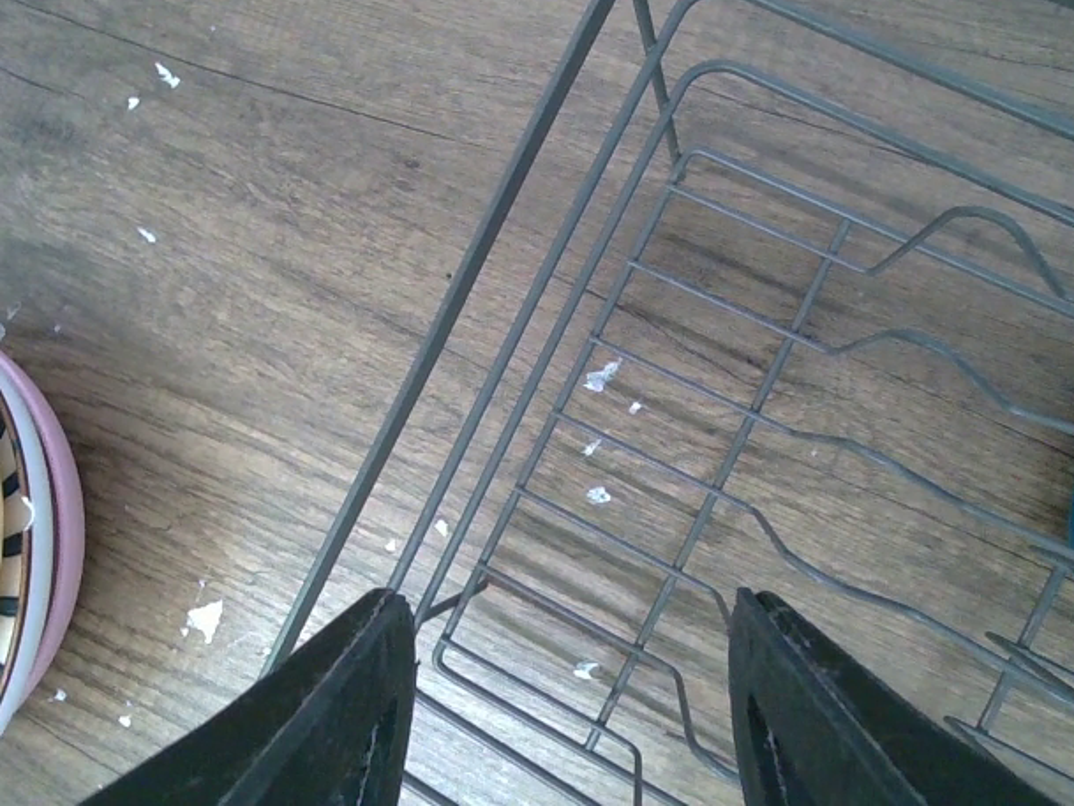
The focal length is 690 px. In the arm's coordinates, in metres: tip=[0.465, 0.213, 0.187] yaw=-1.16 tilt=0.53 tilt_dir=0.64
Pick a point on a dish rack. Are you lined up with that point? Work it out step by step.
Dish rack: at (865, 249)
Going straight down, the gripper lands at: (631, 509)
Error right in the picture ≈ 0.085 m
Error up in the picture ≈ 0.096 m
Picture right, in the arm's axes = (cos(yaw), sin(yaw)) = (cos(-1.16), sin(-1.16)) = (0.399, -0.917)
Picture up, in the arm's axes = (-sin(yaw), cos(yaw)) = (0.917, 0.399)
Move = error right · picture right + error up · picture up = 0.085 · (0.399, -0.917) + 0.096 · (0.917, 0.399) = (0.122, -0.040) m
Target = tip + move = (0.465, 0.213) + (0.122, -0.040) = (0.587, 0.173) m
Distance to move = √(0.122² + (-0.040)²) = 0.128 m
Lined up (within 0.02 m)? 0.128 ≥ 0.02, so no
